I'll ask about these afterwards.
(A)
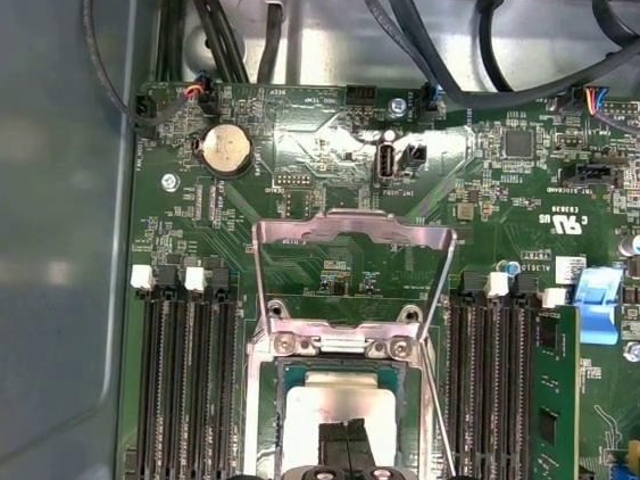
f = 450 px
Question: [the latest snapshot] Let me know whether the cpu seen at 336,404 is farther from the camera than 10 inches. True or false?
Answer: false

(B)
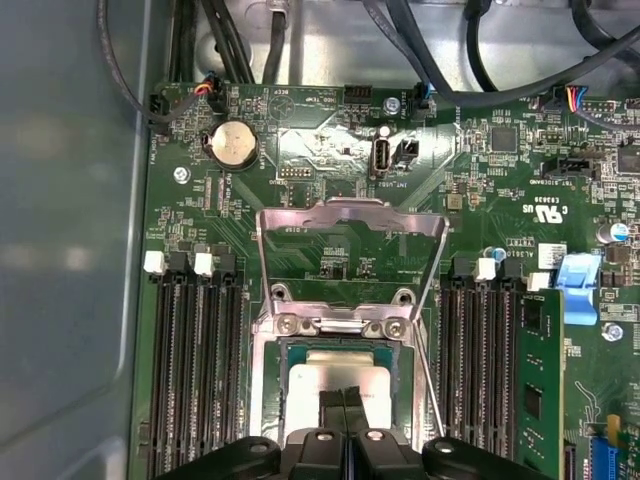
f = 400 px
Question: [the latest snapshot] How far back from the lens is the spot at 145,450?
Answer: around 6.7 inches

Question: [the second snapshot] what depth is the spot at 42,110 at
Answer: around 4.5 inches

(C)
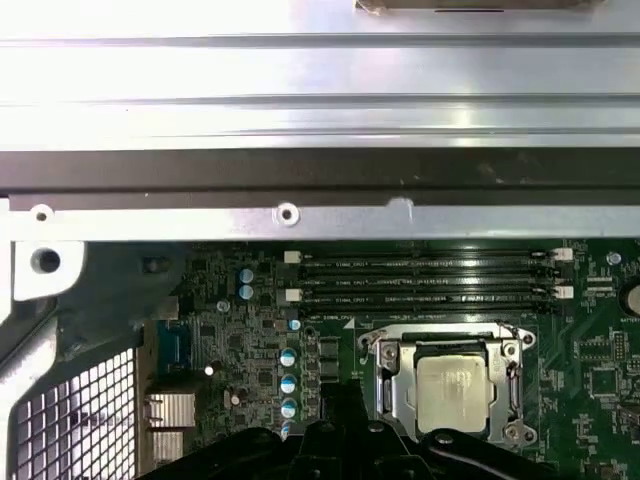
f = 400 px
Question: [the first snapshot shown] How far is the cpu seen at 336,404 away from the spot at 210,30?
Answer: around 6.8 inches

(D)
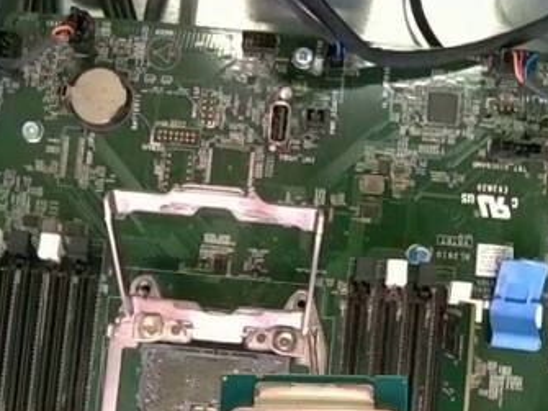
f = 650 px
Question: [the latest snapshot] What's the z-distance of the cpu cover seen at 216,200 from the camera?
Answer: around 9.0 inches

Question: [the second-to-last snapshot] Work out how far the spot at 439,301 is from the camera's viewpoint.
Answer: around 8.9 inches

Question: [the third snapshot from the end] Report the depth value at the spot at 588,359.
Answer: around 6.8 inches

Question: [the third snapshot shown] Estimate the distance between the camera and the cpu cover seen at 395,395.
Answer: around 8.7 inches

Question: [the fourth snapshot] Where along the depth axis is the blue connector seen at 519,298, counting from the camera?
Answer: around 8.9 inches

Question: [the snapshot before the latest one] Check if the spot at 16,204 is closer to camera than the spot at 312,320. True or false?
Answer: true

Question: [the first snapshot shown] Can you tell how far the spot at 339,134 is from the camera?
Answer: around 7.6 inches

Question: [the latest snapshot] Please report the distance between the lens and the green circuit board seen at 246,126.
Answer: around 9.2 inches

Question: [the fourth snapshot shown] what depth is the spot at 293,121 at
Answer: around 9.2 inches

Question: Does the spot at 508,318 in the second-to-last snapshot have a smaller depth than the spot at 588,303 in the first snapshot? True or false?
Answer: false

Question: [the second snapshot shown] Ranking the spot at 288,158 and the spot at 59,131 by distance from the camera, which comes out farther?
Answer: the spot at 288,158

